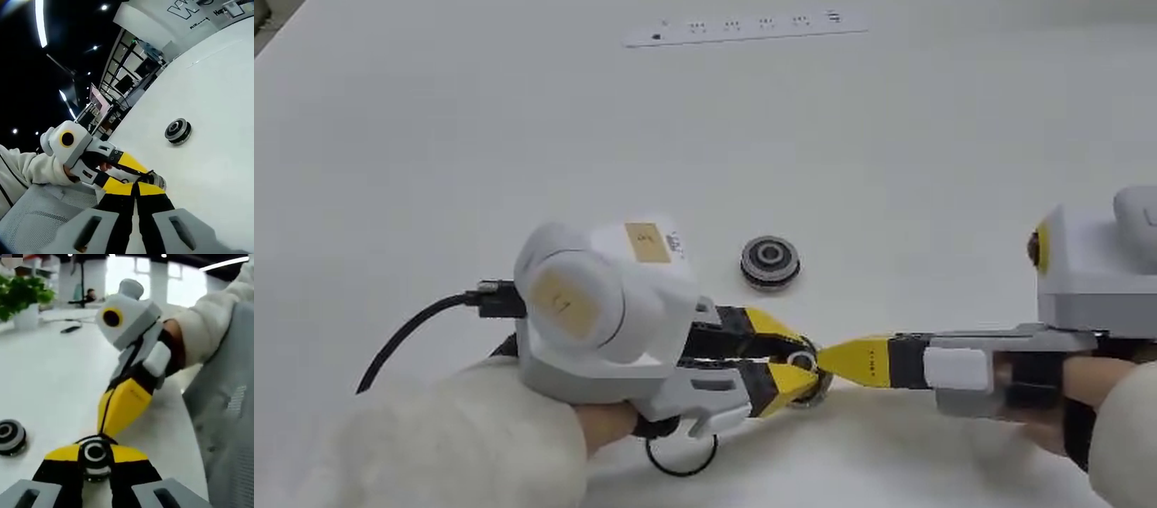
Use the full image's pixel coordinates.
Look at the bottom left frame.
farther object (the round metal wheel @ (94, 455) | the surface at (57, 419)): surface at (57, 419)
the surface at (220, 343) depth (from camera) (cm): 21.1
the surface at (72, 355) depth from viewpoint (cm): 33.5
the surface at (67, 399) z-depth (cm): 20.3
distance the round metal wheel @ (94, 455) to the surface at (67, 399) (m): 0.109
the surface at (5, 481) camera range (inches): 3.2
